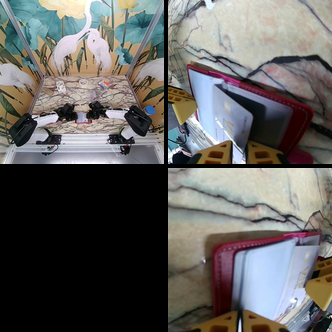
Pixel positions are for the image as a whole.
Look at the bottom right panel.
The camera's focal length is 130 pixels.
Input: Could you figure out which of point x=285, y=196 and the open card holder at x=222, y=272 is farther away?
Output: That would be point x=285, y=196.
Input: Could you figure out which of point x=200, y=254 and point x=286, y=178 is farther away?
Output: That would be point x=286, y=178.
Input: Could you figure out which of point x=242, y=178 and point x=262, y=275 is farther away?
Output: That would be point x=262, y=275.
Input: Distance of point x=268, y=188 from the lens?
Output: 7.9 cm.
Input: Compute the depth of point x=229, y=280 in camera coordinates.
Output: 7.3 cm, roughly.
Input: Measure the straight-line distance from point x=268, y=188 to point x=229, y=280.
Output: Estimated: 6.5 cm.
